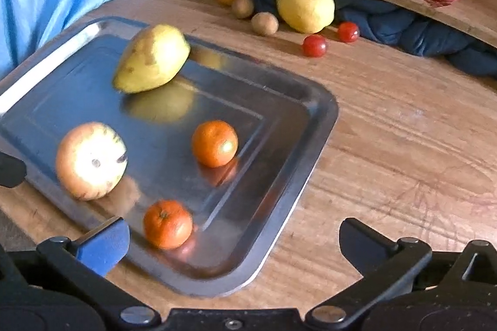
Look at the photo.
If a cord tied at the lens exactly reached the lemon, would it be too short for the pale round apple?
no
To make the lemon as far from the camera as the pale round apple, which way would the lemon need to move, away from the camera or toward the camera?
toward the camera
To drag the pale round apple away from the centre of the photo, which way should it be pulled, right or left?
left
With the camera looking straight north, which compass direction, west or east, leads from the lemon toward the yellow-green pear?
west
To shift a digital zoom from framing the yellow-green pear to framing the lemon, which horizontal direction must the view pan in the image, left or right?
right
